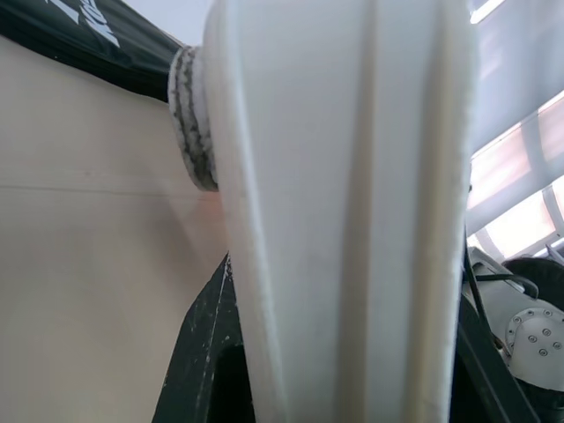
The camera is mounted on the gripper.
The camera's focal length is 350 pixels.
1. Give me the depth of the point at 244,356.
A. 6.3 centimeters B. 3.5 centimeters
A. 6.3 centimeters
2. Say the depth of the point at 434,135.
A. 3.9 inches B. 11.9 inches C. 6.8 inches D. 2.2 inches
D. 2.2 inches
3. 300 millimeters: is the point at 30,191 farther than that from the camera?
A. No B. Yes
A. No
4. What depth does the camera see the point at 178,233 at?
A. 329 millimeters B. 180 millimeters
A. 329 millimeters
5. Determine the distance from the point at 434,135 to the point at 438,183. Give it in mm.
8 millimeters
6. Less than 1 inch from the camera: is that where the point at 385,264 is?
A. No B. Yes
A. No
